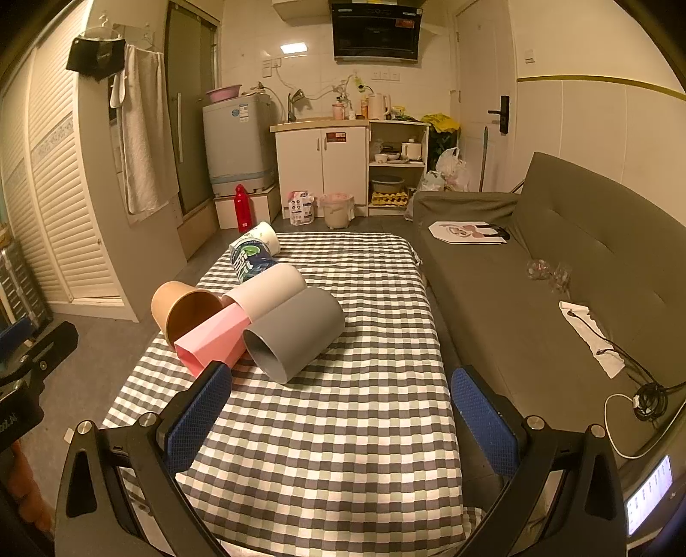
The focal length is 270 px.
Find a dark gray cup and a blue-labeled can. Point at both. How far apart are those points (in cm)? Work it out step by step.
Dark gray cup: at (296, 331), depth ≈ 25.8 cm
Blue-labeled can: at (251, 258), depth ≈ 37.3 cm
Offset across the image ≈ 12.5 cm
Depth offset = 37.3 - 25.8 = 11.5 cm
Straight-line distance = √(offset across the image² + depth offset²) = √(12.5² + 11.5²) = 17.0 cm
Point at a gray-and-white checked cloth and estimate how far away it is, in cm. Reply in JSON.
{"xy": [344, 459], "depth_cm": 19.9}
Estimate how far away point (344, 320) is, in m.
0.303
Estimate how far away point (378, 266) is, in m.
0.474
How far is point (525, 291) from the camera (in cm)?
73.0
